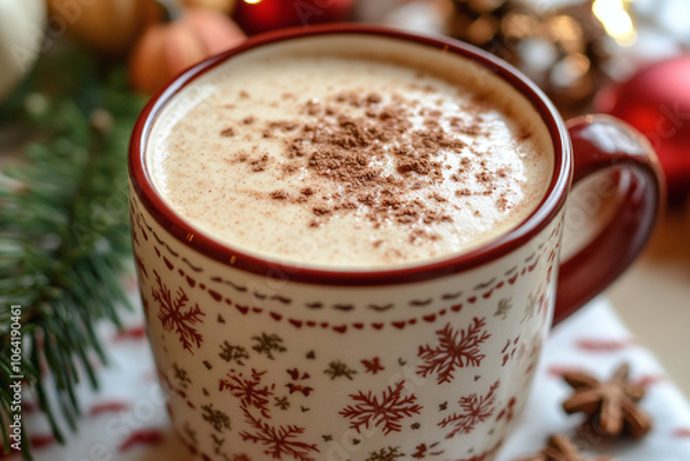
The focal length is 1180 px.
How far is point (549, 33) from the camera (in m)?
0.382
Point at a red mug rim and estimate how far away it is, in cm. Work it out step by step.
Pixel: (360, 276)
Edge pixels: (133, 173), (572, 169)
Size in the image = √((572 − 133)² + (173 − 169)²) = 439 px
Real size ≈ 8.5 cm
Depth = focal length × real size / size in the image = 1180 × 8.5 / 439 = 22.8 cm
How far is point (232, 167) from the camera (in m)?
0.253
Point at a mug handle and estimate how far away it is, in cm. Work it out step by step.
Pixel: (628, 214)
Edge pixels: (559, 322), (625, 126)
Size in the image = √((625 − 559)² + (322 − 126)²) = 207 px
Real size ≈ 4.9 cm
Depth = focal length × real size / size in the image = 1180 × 4.9 / 207 = 27.9 cm
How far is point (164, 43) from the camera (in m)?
0.360
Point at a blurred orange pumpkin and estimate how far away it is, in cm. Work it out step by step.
Pixel: (180, 46)
Edge pixels: (130, 73), (231, 20)
Size in the image = √((231 − 130)² + (73 − 20)²) = 114 px
Real size ≈ 3.5 cm
Depth = focal length × real size / size in the image = 1180 × 3.5 / 114 = 36.2 cm
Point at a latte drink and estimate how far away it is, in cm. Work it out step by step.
Pixel: (351, 155)
Edge pixels: (146, 149), (552, 158)
Size in the image = √((552 − 146)² + (158 − 149)²) = 406 px
Real size ≈ 8.8 cm
Depth = focal length × real size / size in the image = 1180 × 8.8 / 406 = 25.6 cm
